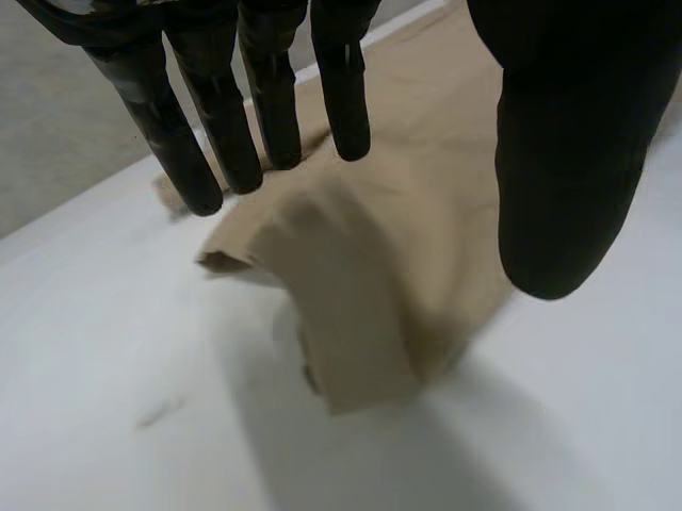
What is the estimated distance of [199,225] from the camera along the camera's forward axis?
0.369 m

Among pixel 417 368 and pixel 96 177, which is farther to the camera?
pixel 96 177

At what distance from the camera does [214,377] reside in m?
0.216

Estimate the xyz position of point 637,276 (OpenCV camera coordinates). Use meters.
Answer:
(0.126, 0.007, 0.177)

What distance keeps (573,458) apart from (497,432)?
24 mm

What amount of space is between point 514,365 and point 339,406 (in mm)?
73

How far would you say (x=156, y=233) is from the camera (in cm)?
39.3

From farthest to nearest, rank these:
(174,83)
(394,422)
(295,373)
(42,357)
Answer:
(174,83), (42,357), (295,373), (394,422)

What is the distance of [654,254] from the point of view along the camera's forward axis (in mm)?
182

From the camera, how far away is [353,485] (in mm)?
151

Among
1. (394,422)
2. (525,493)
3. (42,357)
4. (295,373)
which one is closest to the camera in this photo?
(525,493)

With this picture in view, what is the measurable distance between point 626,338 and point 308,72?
2.193 ft

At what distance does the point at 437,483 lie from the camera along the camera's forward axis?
0.142m

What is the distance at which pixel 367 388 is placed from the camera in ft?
0.579

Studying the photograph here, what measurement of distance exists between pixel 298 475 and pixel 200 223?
26.4 cm

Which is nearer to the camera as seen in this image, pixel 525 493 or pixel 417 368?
pixel 525 493

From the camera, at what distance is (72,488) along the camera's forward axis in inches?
7.68

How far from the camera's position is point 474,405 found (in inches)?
6.25

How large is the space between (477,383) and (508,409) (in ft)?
0.050

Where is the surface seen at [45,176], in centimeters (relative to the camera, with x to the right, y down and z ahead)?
(-45.0, -12.6, 62.9)

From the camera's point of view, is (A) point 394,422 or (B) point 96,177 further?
(B) point 96,177

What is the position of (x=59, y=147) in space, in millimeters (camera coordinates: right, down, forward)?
(-425, -168, 623)

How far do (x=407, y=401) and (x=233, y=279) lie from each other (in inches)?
6.09
